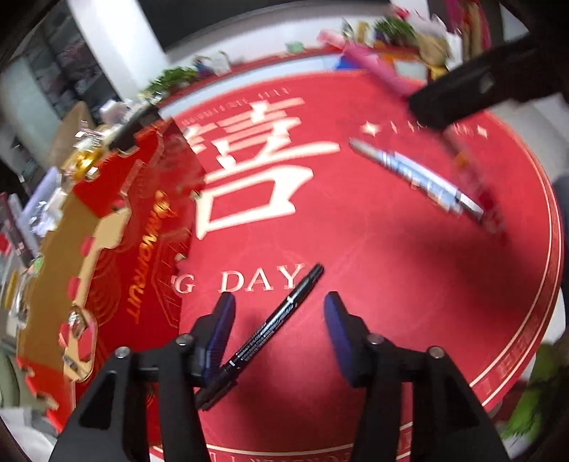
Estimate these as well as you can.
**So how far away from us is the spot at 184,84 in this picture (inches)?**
55.8 in

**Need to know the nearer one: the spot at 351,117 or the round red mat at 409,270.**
the round red mat at 409,270

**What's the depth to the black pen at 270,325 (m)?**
0.135 m

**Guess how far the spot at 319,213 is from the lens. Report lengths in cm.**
17.8 cm

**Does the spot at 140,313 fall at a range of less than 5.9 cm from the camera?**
no

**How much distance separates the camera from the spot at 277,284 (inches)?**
6.1 in

